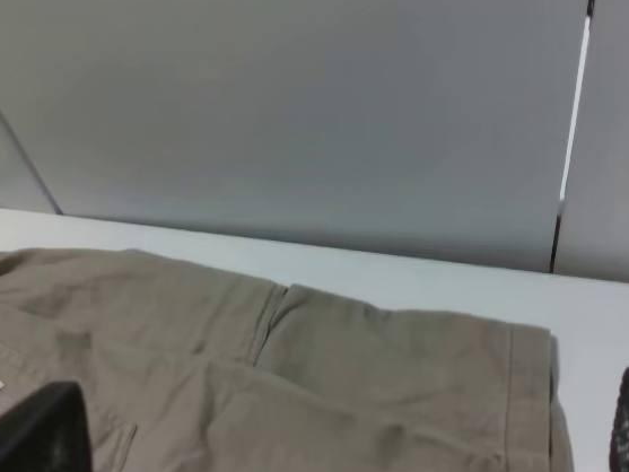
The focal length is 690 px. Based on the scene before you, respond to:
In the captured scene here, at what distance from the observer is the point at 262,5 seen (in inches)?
15.32

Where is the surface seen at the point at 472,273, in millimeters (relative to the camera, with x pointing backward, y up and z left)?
(-477, -26, -110)

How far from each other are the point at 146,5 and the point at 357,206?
19.1 centimetres

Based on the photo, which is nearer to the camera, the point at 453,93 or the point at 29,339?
the point at 453,93

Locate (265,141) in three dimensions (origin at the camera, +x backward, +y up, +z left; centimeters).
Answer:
(-47.2, 6.4, 3.3)

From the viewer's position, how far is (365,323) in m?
0.456

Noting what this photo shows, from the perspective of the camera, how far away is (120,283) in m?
0.514

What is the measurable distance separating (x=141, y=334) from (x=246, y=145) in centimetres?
14.9

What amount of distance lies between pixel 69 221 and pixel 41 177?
4.2 centimetres

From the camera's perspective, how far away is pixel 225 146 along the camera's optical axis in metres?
0.488

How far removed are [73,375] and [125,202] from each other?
0.547 feet

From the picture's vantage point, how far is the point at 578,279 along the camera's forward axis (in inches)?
18.18

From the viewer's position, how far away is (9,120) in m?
0.535

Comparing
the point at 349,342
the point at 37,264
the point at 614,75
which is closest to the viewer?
the point at 614,75

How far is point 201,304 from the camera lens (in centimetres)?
48.3

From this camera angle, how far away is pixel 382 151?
449 millimetres

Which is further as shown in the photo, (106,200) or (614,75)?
(106,200)

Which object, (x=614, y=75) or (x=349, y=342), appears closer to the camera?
(x=614, y=75)

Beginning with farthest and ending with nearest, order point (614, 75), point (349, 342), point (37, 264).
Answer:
point (37, 264), point (349, 342), point (614, 75)

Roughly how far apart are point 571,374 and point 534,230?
0.101 m

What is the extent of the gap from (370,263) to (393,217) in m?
0.038

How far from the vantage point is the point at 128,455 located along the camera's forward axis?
40.2 centimetres

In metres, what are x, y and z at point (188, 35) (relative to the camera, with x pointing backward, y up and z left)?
(-0.421, 0.121, 0.076)
